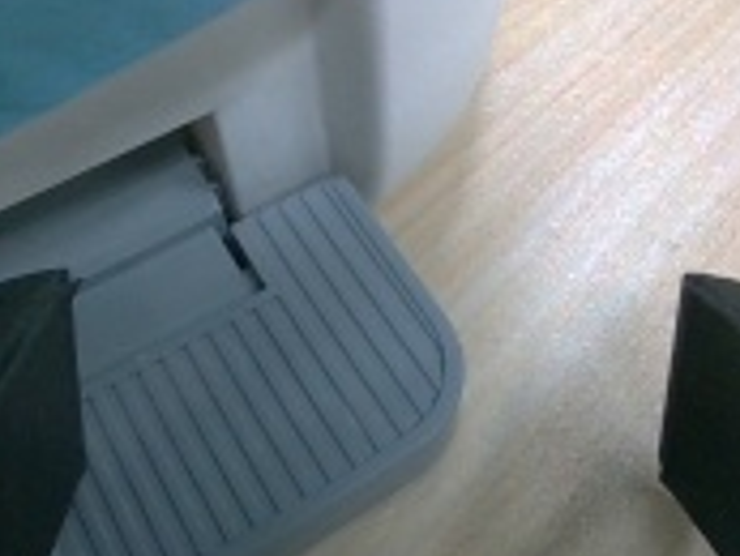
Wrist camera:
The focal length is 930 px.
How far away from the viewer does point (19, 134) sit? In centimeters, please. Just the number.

8.7

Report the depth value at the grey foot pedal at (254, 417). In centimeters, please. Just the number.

10.8

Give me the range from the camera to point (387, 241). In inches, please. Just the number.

4.7

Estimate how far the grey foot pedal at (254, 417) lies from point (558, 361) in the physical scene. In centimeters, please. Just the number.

4.0

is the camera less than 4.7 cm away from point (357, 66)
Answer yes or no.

No.

